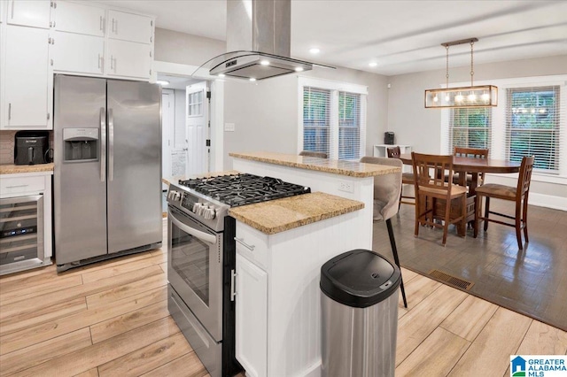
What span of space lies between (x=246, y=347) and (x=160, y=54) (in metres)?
3.84

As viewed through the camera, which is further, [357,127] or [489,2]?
[357,127]

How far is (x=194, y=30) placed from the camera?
13.9 feet

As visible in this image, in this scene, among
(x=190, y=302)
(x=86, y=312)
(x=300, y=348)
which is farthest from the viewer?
(x=86, y=312)

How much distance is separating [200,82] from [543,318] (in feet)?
15.8

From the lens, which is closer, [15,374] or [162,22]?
[15,374]

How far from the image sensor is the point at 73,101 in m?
2.99

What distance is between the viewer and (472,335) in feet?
7.02

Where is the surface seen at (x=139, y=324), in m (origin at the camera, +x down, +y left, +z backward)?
(0.95, 1.01, -2.27)

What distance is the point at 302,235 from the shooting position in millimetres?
1559

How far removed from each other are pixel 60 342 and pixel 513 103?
24.6 feet

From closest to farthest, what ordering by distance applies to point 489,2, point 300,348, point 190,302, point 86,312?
point 300,348, point 190,302, point 86,312, point 489,2

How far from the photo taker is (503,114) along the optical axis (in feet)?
20.4

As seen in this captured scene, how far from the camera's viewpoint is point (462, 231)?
162 inches

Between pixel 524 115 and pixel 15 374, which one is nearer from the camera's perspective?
pixel 15 374

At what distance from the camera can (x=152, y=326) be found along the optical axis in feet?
7.38

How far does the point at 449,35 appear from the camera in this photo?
4484 mm

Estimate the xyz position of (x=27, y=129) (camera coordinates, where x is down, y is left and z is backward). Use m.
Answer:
(-0.56, 2.42, -3.06)

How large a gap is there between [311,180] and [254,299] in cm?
91

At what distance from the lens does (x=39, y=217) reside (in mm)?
3066

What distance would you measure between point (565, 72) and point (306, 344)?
21.5 feet

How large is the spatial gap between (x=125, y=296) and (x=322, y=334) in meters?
1.81

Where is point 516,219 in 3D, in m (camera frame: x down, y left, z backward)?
(0.35, -2.67, -3.70)
